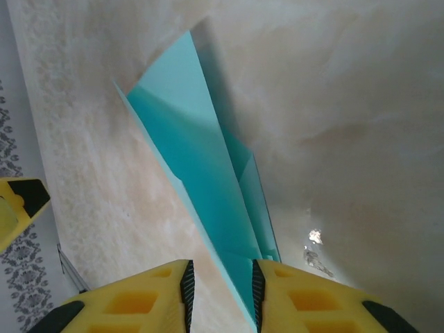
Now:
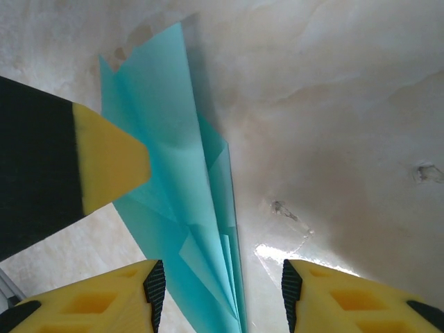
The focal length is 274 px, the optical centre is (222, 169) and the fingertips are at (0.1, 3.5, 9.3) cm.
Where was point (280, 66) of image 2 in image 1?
[304, 98]
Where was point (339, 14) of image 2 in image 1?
[373, 39]
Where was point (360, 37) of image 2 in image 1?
[403, 69]
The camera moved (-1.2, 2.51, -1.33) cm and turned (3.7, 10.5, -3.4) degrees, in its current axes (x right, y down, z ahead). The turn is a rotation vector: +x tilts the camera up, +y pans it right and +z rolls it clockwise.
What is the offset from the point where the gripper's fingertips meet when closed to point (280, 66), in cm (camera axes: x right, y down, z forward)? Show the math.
In image 1: (304, 98)
Lens distortion: small
With the camera's turn undone = (304, 98) rotated by (-3.7, -10.5, 3.4) degrees = (254, 122)
Parallax in y = 122 - 66 = 56 px
Pixels from centre = 122 - 169 = -47 px
Depth = (focal length × move down - pixels from centre × move ahead) / parallax = (274 × 2.51 - (-47) × (-1.33)) / 56 = (687.74 - 62.51) / 56 = 625.23 / 56 = 11.2 cm
Right of the camera = (x - centre x) × depth / focal length = (280 - 222) × 11.2 / 274 = 2.4 cm
Down from the camera = (y - centre y) × depth / focal length = (66 - 169) × 11.2 / 274 = -4.2 cm
Offset = (right, down, depth) - fingertips = (2.4, -4.2, 11.2) - (0.1, 3.5, 9.3) = (2.3, -7.7, 1.9) cm
Between the fingers? no
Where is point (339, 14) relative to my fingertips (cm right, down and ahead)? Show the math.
In image 1: (373, 39)
Lens distortion: small
With the camera's turn undone = (373, 39) rotated by (-3.7, -10.5, 3.4) degrees = (316, 76)
Parallax in y = 76 - 14 = 62 px
Pixels from centre = 76 - 169 = -93 px
Depth = (focal length × move down - pixels from centre × move ahead) / parallax = (274 × 2.51 - (-93) × (-1.33)) / 62 = (687.74 - 123.69) / 62 = 564.05 / 62 = 9.1 cm
Right of the camera = (x - centre x) × depth / focal length = (339 - 222) × 9.1 / 274 = 3.9 cm
Down from the camera = (y - centre y) × depth / focal length = (14 - 169) × 9.1 / 274 = -5.1 cm
Offset = (right, down, depth) - fingertips = (3.9, -5.1, 9.1) - (0.1, 3.5, 9.3) = (3.8, -8.6, -0.2) cm
Between the fingers? no
